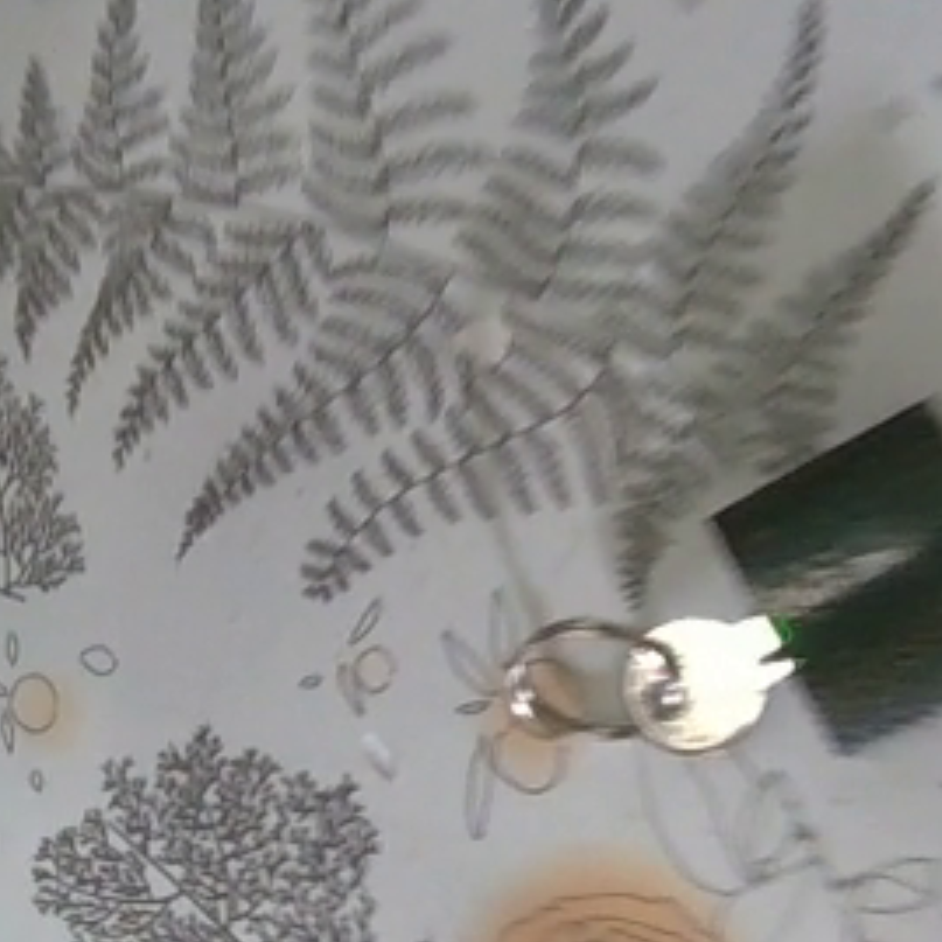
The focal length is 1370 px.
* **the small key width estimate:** 0.7 inches.
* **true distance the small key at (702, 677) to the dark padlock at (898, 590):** 1.1 inches.
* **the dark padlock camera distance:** 5.9 inches.
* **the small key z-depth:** 6.7 inches.
